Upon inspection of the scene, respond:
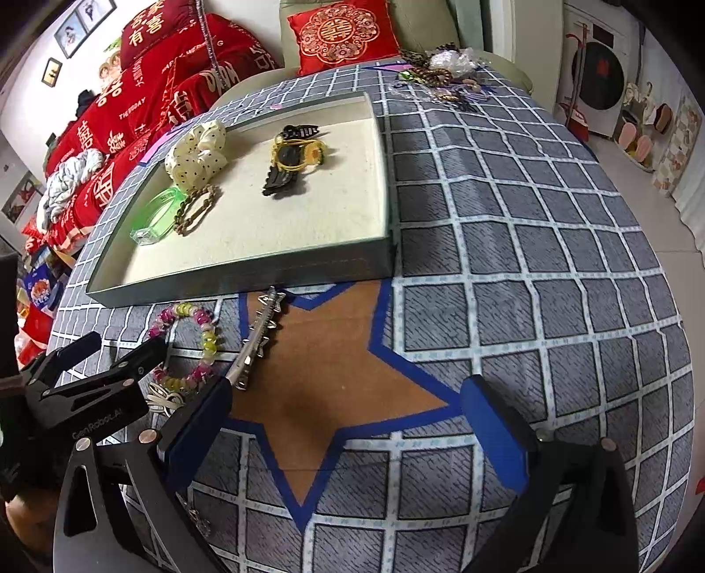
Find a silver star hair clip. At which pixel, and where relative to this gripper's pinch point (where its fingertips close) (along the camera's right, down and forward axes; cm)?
[260, 334], offset (-4.9, -1.8, 1.7)

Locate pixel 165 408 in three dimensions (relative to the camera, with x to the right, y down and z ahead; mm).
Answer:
(-119, 71, 141)

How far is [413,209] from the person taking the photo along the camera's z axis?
170mm

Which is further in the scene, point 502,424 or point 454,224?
point 454,224

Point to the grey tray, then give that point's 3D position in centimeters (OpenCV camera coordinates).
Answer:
(247, 275), at (-5.6, -1.5, 14.7)

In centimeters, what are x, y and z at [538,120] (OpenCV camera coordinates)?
(22.9, -21.4, 20.4)

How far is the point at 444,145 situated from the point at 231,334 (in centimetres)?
22.3

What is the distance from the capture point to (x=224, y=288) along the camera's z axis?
0.528 feet

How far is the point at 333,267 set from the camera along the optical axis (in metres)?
0.14

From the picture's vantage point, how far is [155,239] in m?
0.22

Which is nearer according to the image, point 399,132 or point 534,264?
point 534,264

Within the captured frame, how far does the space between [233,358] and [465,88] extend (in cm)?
41.5

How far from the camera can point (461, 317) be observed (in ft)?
0.43

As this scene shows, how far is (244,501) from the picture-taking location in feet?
0.35

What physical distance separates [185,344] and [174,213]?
0.16m

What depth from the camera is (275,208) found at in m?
0.20

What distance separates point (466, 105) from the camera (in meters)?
0.24

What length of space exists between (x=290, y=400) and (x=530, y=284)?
0.15 m

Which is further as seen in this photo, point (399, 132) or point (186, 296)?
point (399, 132)
